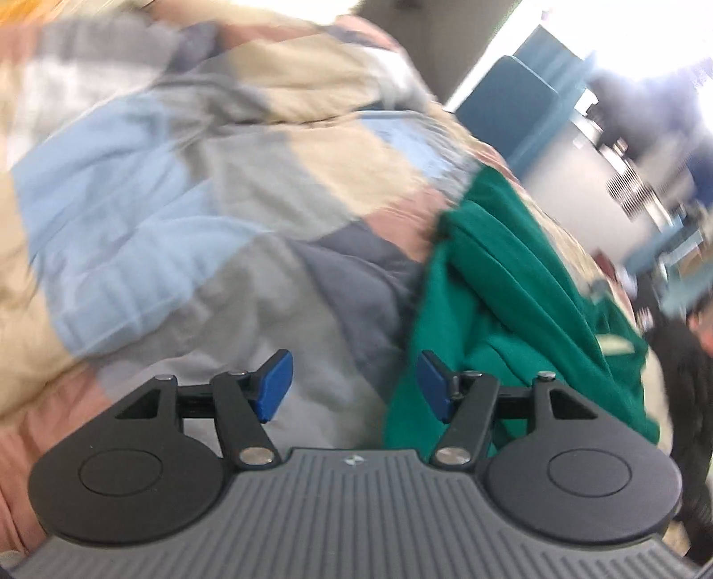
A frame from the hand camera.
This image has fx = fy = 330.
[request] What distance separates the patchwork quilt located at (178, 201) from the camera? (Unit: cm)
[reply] 24.6 cm
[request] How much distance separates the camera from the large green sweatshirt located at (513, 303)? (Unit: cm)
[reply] 32.8 cm
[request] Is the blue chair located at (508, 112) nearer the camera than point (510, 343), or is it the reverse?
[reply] Point (510, 343)
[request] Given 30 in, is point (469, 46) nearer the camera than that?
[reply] No
